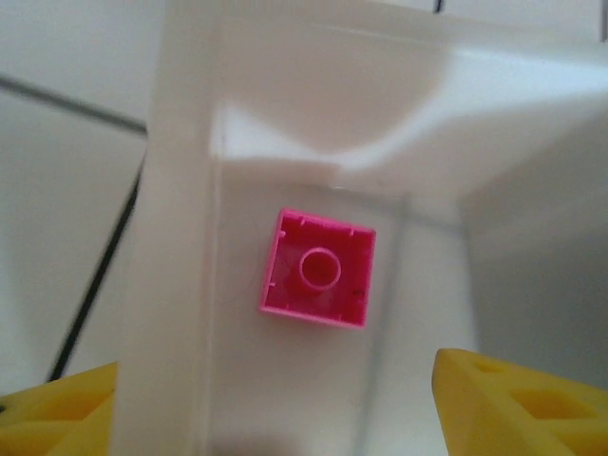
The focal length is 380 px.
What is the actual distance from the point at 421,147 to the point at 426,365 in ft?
0.261

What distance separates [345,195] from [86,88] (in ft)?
0.354

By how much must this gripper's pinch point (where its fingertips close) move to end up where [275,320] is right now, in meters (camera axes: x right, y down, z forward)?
(-0.011, -0.002, 0.039)

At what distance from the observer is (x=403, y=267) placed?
148 mm

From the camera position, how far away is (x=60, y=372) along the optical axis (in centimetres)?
11.6

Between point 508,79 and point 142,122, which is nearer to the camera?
point 508,79

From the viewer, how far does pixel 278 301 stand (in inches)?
5.06

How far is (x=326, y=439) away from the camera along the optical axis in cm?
12.6

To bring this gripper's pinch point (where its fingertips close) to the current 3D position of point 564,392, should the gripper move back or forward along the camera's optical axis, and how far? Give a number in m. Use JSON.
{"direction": "back", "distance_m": 0.024}

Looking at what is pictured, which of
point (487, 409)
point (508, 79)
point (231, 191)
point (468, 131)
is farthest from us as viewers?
point (231, 191)

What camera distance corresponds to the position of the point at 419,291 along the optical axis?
14.7cm

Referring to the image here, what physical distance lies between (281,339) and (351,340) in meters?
0.025

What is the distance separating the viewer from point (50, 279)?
0.401 feet

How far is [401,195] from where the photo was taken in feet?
0.514

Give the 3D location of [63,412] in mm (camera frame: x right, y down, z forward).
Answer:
(-45, 35, 70)

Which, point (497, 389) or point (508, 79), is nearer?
point (497, 389)

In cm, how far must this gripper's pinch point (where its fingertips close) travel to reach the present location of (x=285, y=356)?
3.9

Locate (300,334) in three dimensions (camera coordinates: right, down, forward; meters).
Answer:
(-0.001, 0.037, 0.133)

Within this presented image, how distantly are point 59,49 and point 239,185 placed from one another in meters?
0.088

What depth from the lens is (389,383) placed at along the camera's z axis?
0.442ft

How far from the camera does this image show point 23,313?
0.387 feet

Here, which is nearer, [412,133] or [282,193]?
[412,133]

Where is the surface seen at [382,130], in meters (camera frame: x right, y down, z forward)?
(0.026, -0.033, 0.123)

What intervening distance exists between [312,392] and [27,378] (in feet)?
0.293

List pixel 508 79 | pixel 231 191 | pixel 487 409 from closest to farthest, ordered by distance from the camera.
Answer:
pixel 487 409, pixel 508 79, pixel 231 191

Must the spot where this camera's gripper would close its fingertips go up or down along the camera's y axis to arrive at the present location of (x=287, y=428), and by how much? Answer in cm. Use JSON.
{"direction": "down", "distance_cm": 3.2}

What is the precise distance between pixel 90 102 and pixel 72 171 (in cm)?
2.9
